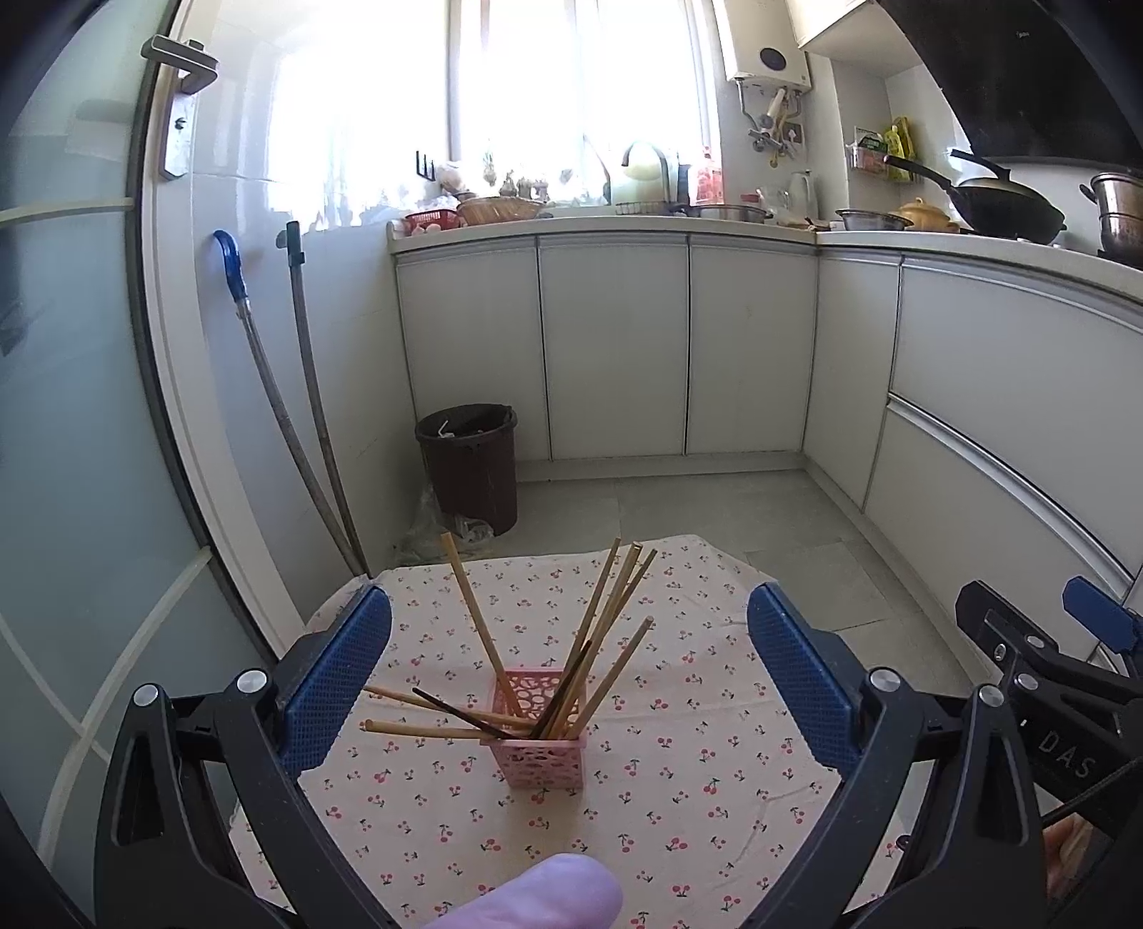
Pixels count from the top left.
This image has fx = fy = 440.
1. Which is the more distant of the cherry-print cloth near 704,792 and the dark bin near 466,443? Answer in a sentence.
The dark bin, it's more distant.
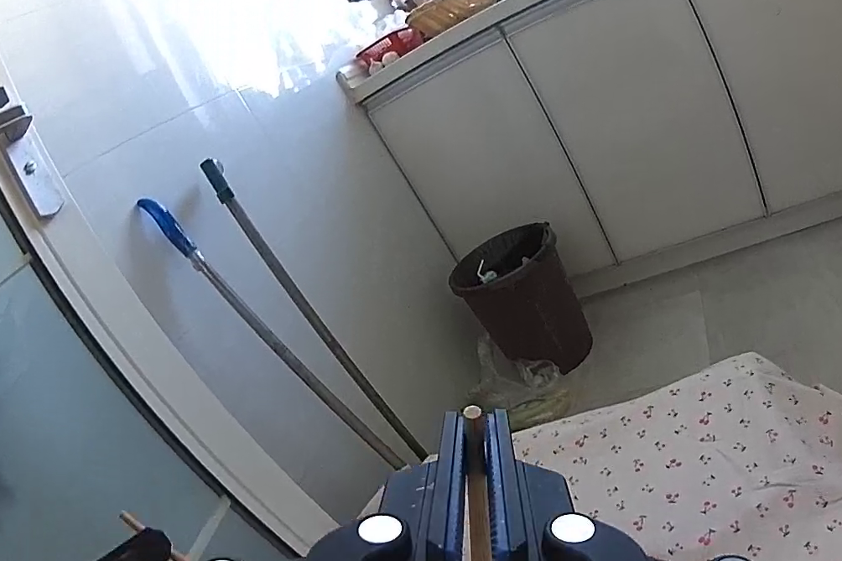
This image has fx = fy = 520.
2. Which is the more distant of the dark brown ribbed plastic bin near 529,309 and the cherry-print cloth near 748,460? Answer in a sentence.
The dark brown ribbed plastic bin, it's more distant.
